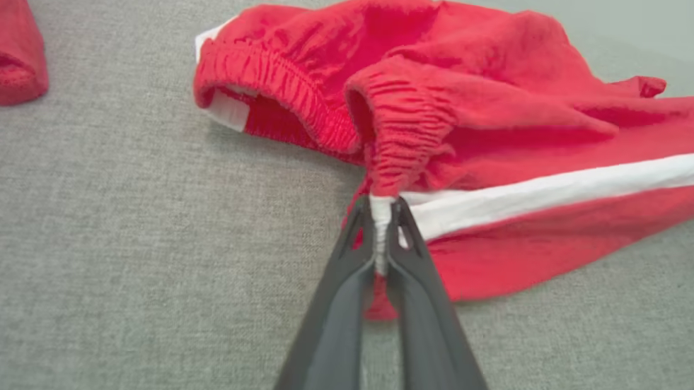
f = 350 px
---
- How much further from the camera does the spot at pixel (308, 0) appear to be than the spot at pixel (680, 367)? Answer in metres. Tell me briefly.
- Something like 0.115 m.
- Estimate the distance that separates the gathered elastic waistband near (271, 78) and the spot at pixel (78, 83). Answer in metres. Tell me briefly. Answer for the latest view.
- Somewhere around 0.099 m.
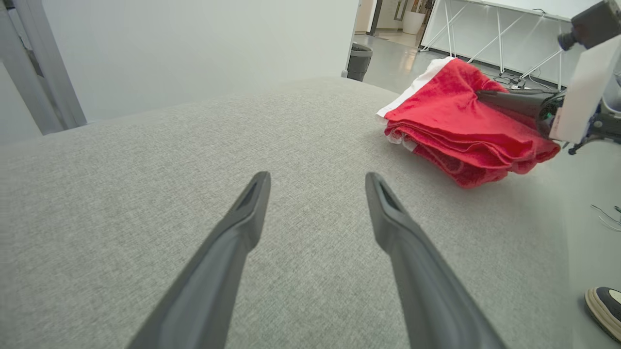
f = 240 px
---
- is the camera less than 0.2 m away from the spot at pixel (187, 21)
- no
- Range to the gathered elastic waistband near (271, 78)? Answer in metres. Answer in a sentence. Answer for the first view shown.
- The depth is 0.133 m.
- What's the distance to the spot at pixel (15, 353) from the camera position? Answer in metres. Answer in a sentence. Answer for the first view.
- The spot at pixel (15, 353) sits about 0.103 m away.
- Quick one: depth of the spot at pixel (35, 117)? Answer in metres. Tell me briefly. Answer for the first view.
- 0.147 m.
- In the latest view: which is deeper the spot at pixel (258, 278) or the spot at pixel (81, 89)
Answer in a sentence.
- The spot at pixel (81, 89) sits farther back.
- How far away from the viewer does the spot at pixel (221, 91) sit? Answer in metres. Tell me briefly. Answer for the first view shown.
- Somewhere near 0.146 m.
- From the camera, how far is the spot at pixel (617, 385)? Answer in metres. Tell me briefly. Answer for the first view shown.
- About 0.132 m from the camera.
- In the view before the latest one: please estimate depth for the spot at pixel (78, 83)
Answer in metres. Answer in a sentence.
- It's 0.162 m away.
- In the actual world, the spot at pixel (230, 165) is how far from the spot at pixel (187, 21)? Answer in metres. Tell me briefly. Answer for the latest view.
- Around 0.508 m, point to point.
